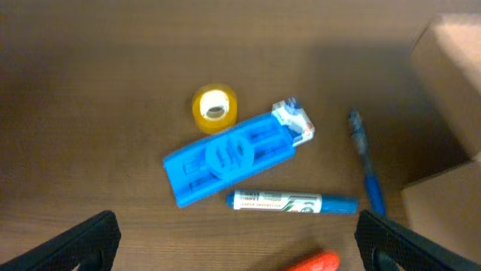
Suppose the blue cap at <340, 205> were carried across to the other side of the gripper. Would the gripper then be to the right of it, as the camera sees it?
A. yes
B. no
Answer:
A
Someone behind the camera has a finger on the blue cap at <340, 205>. Should I tell them to slide it left or right to reach the blue plastic moulding?
A. right
B. left
Answer:
B
Does a band rising from the image's bottom edge touch the blue cap at <340, 205> before it touches the blue plastic moulding?
A. yes
B. no
Answer:
A
